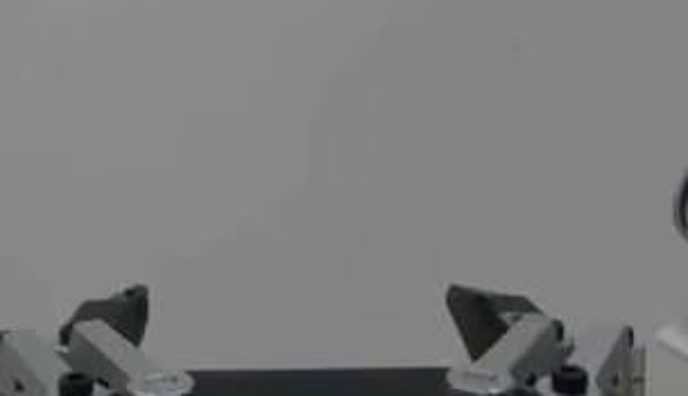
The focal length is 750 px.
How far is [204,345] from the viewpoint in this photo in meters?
0.630

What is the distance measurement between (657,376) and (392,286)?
0.729 feet

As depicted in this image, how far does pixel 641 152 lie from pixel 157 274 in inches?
15.98

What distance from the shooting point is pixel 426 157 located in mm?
616

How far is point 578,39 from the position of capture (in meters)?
0.607

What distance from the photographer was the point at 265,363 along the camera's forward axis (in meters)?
0.631

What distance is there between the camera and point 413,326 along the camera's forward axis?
63.0cm

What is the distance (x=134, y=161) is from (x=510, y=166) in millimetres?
309

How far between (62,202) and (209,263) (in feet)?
0.450

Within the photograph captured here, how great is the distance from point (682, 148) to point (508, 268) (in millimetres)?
166

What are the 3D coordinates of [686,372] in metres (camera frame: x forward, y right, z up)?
(0.640, 0.270, -0.136)

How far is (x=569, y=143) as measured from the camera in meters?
0.616

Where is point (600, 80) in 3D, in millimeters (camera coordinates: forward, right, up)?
(611, 203, 95)

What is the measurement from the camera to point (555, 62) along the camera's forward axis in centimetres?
60.9

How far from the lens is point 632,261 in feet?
2.057

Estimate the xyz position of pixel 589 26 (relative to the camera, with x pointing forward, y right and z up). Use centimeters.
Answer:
(60.6, 19.4, 13.8)

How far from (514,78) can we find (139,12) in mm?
314

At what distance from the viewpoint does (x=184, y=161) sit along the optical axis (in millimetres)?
615
